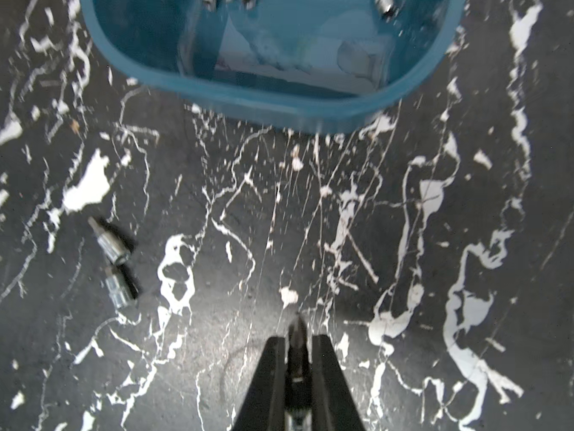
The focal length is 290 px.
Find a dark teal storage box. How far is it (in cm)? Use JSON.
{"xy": [303, 64], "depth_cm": 18.1}
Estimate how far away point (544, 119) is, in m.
0.165
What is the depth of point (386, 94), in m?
0.107
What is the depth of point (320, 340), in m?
0.097
